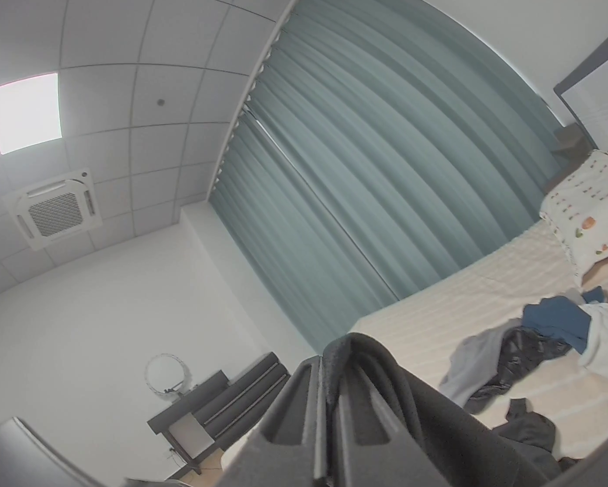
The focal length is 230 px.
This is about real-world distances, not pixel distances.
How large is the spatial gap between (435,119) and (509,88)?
51.9cm

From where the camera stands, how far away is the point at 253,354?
2864 millimetres

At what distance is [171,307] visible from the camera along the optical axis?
8.882ft

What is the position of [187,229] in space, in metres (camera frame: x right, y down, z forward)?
(-1.740, -0.204, 3.192)

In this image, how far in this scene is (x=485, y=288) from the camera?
774 millimetres

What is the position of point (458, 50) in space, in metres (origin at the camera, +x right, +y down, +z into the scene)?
(0.933, -1.205, 0.932)

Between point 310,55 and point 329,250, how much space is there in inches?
69.41

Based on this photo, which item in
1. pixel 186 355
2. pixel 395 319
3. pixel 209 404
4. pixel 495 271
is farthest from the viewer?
pixel 186 355

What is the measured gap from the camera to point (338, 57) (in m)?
1.439

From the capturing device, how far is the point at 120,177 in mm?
1982

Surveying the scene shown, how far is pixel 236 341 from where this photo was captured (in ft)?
9.384

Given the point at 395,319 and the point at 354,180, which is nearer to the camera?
the point at 395,319

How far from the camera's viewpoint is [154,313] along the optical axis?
257.3 centimetres

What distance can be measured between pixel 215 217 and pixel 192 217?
34.5 centimetres

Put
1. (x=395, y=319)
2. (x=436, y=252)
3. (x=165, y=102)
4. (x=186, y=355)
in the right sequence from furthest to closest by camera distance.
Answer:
(x=186, y=355) → (x=165, y=102) → (x=436, y=252) → (x=395, y=319)

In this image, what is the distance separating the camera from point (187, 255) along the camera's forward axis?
3179 millimetres

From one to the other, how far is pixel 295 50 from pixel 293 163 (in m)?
1.053

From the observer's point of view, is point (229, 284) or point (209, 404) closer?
point (209, 404)

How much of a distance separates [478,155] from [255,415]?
3152 mm

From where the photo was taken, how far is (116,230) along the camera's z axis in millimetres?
2511

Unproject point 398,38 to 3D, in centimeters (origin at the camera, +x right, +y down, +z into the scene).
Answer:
(61.8, -140.3, 112.4)

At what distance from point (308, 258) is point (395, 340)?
145.0 cm

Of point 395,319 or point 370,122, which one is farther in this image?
point 370,122
